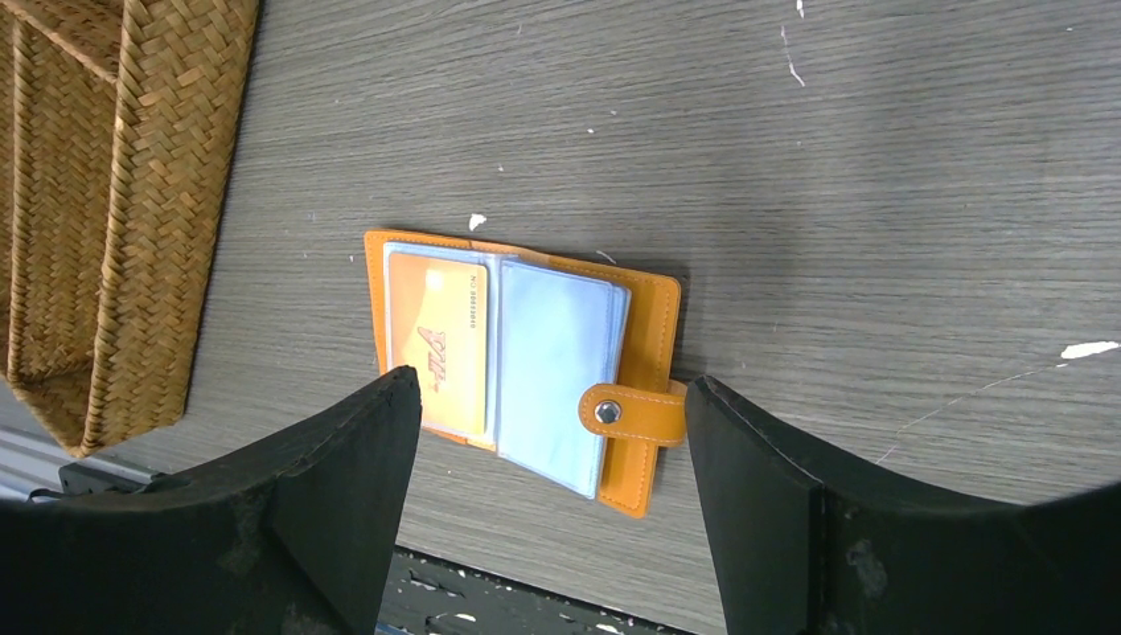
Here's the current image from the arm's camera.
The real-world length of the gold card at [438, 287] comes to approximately 8.6 cm.
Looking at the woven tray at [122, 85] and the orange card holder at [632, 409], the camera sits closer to the orange card holder.
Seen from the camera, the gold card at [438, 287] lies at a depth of 26.8 cm.
